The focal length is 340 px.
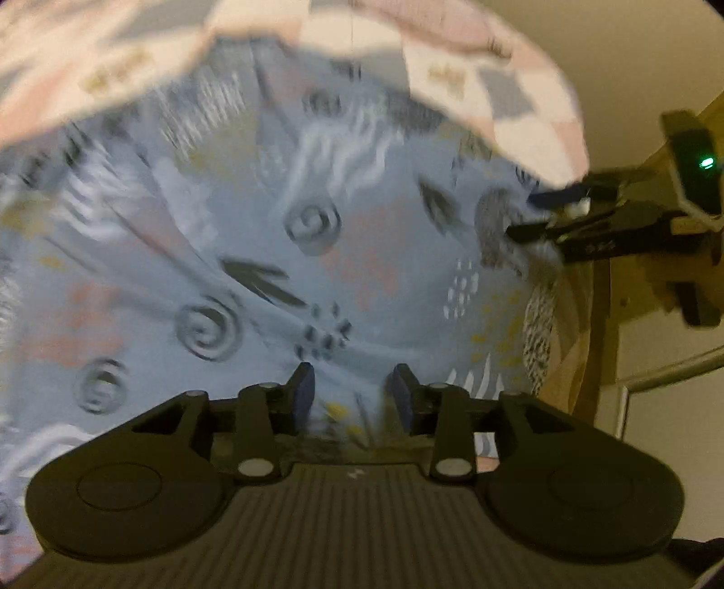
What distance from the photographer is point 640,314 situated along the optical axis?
3.645 ft

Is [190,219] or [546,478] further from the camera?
[190,219]

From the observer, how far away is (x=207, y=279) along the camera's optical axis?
17.1 cm

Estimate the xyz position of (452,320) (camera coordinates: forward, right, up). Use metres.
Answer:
(0.213, 0.062, -0.019)

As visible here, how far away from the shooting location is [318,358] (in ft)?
0.570

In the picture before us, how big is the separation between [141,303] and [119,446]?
127 mm

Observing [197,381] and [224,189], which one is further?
[224,189]

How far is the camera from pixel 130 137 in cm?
19.5

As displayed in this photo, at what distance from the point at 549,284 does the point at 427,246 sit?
12.5 cm

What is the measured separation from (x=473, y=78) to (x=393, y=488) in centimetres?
45.5

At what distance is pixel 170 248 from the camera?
0.172m

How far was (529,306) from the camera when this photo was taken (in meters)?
0.239

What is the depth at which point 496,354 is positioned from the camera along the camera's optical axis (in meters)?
0.215

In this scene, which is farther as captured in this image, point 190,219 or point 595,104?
point 595,104

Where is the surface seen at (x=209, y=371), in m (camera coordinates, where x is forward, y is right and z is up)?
(0.158, -0.075, -0.042)

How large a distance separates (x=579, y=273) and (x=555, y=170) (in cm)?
13.5

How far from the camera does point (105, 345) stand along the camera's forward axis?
0.483 ft

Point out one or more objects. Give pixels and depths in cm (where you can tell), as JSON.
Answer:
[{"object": "checkered quilt", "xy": [511, 90], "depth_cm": 39.3}, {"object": "pale wall", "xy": [611, 54]}]
